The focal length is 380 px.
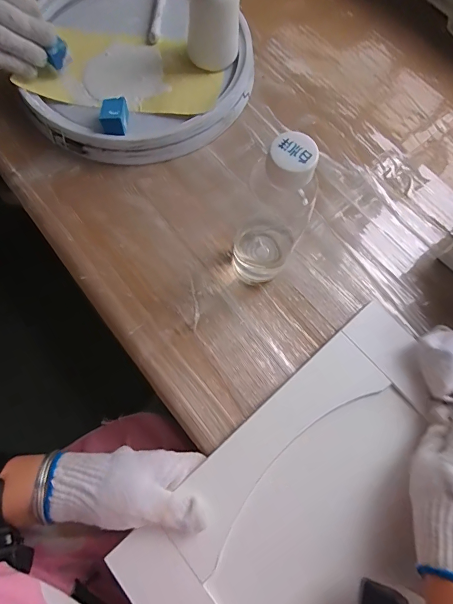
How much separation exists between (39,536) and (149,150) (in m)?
0.407

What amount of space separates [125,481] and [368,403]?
228 mm

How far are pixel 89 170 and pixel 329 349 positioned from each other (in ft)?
1.113

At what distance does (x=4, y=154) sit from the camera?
45.1cm

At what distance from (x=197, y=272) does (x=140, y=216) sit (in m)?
0.095

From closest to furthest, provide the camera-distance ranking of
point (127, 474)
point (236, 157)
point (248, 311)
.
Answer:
point (127, 474) < point (248, 311) < point (236, 157)

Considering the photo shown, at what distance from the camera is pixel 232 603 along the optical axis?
0.327 metres

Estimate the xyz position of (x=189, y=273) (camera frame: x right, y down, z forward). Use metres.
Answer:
(-0.040, -0.032, 0.407)

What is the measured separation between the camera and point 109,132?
1.308 feet

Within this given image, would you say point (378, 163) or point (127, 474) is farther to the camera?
point (378, 163)

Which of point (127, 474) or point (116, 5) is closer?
point (127, 474)

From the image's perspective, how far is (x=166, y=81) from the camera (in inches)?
17.57

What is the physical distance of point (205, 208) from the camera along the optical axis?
16.93 inches

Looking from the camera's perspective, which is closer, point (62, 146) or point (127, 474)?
point (127, 474)

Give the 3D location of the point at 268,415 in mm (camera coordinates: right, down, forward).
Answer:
(38, 104, 363)

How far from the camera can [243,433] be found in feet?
1.173

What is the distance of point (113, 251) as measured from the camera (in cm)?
40.7

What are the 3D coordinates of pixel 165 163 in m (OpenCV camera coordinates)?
(-0.074, -0.168, 0.441)

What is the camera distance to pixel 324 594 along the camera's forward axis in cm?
33.7

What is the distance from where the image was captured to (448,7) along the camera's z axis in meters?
0.513

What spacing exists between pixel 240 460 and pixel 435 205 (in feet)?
1.180

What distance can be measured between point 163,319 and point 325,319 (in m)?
0.169

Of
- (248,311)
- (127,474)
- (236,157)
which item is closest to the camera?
(127,474)
